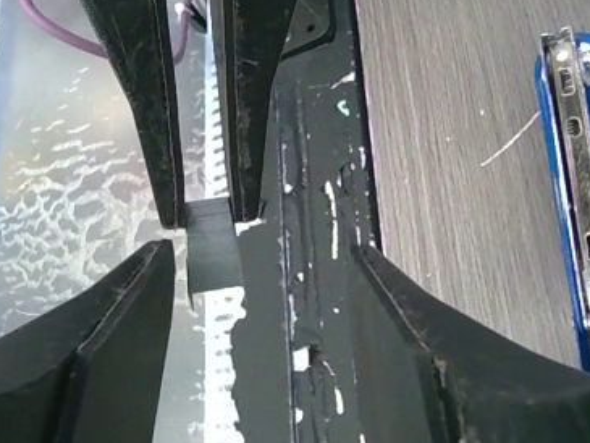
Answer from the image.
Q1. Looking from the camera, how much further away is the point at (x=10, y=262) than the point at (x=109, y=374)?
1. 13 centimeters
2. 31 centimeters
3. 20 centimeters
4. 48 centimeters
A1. 4. 48 centimeters

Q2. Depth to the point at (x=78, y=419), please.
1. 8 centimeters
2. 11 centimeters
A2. 1. 8 centimeters

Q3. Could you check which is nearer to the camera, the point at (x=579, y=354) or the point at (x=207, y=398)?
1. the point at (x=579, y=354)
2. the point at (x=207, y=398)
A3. 1. the point at (x=579, y=354)

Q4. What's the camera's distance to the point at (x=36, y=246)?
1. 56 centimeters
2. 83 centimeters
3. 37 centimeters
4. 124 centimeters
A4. 1. 56 centimeters

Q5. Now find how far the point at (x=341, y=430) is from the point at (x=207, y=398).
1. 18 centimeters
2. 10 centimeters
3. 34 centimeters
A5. 2. 10 centimeters

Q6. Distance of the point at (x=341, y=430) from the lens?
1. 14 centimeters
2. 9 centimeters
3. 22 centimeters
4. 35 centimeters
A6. 4. 35 centimeters

